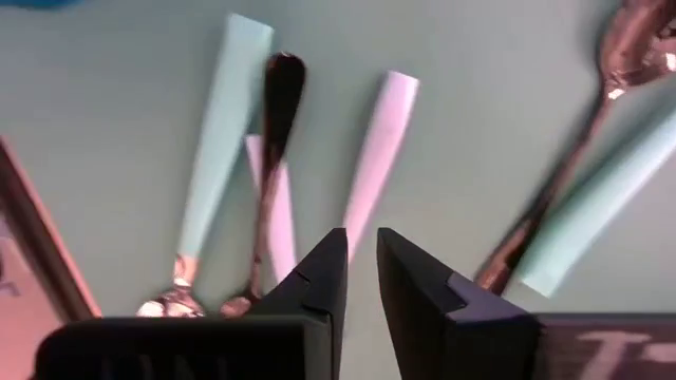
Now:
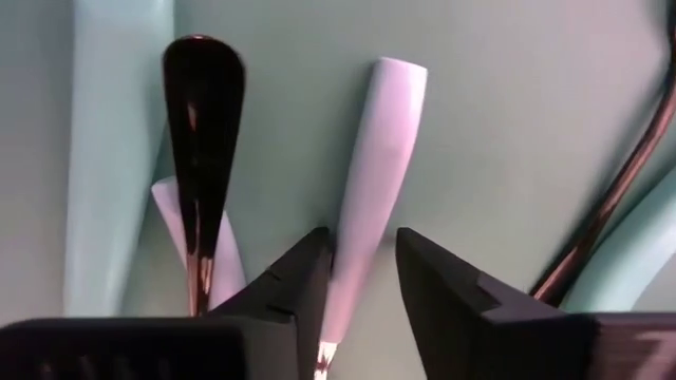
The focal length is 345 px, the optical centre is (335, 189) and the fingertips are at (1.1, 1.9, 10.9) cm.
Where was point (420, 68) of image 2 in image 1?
[416, 79]
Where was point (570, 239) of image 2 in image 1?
[526, 214]
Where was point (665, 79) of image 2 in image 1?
[595, 99]
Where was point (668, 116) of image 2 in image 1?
[595, 125]
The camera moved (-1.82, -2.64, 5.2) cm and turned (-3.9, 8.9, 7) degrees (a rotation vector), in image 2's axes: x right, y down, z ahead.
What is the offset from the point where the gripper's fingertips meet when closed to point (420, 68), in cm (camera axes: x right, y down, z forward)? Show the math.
Match in image 1: (416, 79)
Lens distortion: small
With the camera's turn undone = (416, 79) rotated by (3.9, -8.9, -7) degrees = (347, 49)
Shift in x = 347 − 420 = -73 px
Pixels from centre = 347 − 335 = 12 px
Depth = (focal length × move right − pixels from centre × move ahead) ÷ shift = (345 × (-1.82) − 12 × 5.2) ÷ (-73) = (-627.9 − 62.4) ÷ (-73) = -690.3 ÷ (-73) = 9.5 cm
Right of the camera = (x − centre x) × depth ÷ focal length = (420 − 335) × 9.5 ÷ 345 = 2.3 cm
Down from the camera = (y − centre y) × depth ÷ focal length = (68 − 189) × 9.5 ÷ 345 = -3.3 cm
Offset = (right, down, depth) − fingertips = (2.3, -3.3, 9.5) − (1.1, 1.9, 10.9) = (1.2, -5.2, -1.4) cm
Between the fingers? no
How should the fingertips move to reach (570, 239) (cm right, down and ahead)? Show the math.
Match in image 1: (526, 214)
Lens distortion: small
With the camera's turn undone = (526, 214) rotated by (3.9, -8.9, -7) degrees = (461, 171)
Shift in x = 461 − 570 = -109 px
Pixels from centre = 461 − 335 = 126 px
Depth = (focal length × move right − pixels from centre × move ahead) ÷ shift = (345 × (-1.82) − 126 × 5.2) ÷ (-109) = (-627.9 − 655.2) ÷ (-109) = -1283.1 ÷ (-109) = 11.8 cm
Right of the camera = (x − centre x) × depth ÷ focal length = (570 − 335) × 11.8 ÷ 345 = 8.0 cm
Down from the camera = (y − centre y) × depth ÷ focal length = (239 − 189) × 11.8 ÷ 345 = 1.7 cm
Offset = (right, down, depth) − fingertips = (8.0, 1.7, 11.8) − (1.1, 1.9, 10.9) = (6.9, -0.2, 0.9) cm
Between the fingers? no
